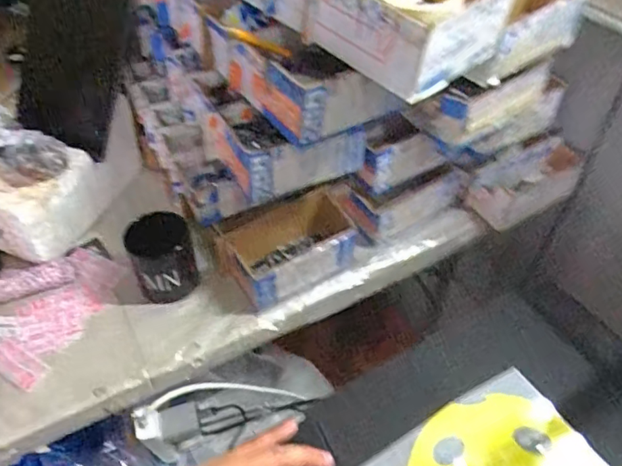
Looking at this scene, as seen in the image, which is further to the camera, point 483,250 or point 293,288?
point 483,250

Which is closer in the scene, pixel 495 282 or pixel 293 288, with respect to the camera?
pixel 293 288

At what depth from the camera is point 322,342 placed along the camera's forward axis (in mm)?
884

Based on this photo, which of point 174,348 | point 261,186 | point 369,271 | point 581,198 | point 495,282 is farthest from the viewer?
point 495,282

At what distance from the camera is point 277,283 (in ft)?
2.255

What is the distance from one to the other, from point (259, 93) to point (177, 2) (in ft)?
0.678

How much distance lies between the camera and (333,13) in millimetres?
494

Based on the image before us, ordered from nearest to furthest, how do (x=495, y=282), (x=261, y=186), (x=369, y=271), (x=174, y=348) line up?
(x=261, y=186) → (x=174, y=348) → (x=369, y=271) → (x=495, y=282)

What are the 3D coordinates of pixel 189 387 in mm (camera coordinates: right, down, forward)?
(-158, 201, 691)

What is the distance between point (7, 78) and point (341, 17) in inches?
38.43

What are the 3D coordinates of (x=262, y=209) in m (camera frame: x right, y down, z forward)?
(-0.066, -0.033, 0.724)

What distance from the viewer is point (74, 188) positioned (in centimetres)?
75.4

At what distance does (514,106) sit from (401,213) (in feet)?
0.668

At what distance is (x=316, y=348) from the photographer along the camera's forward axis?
0.884m

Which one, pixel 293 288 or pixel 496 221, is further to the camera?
pixel 496 221

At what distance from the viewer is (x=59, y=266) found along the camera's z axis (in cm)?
73.6

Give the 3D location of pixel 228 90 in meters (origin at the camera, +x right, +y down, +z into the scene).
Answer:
(-0.095, -0.165, 0.615)

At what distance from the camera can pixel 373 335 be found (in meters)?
0.912

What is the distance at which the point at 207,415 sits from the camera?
2.404ft

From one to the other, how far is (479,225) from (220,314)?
1.324 feet

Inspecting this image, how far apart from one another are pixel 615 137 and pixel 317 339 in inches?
21.71

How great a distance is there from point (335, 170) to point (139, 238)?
0.296 metres

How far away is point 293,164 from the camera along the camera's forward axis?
0.593 m
